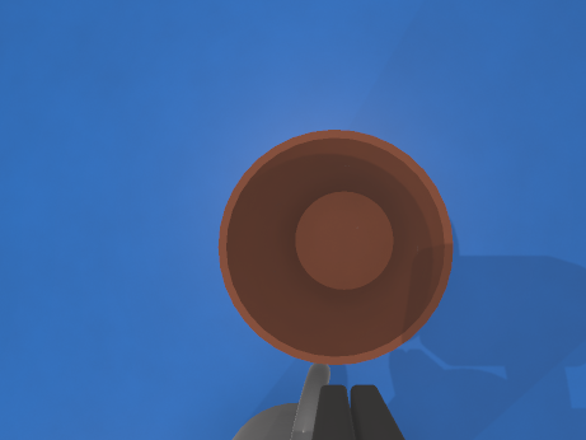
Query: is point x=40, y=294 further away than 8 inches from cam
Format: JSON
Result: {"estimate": true}
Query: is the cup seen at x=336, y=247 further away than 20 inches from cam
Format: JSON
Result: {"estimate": false}
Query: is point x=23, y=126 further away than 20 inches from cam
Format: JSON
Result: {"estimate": false}
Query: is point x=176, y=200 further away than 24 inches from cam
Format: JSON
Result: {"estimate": false}
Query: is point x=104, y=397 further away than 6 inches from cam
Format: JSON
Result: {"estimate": true}
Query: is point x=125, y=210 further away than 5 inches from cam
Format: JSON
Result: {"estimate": true}
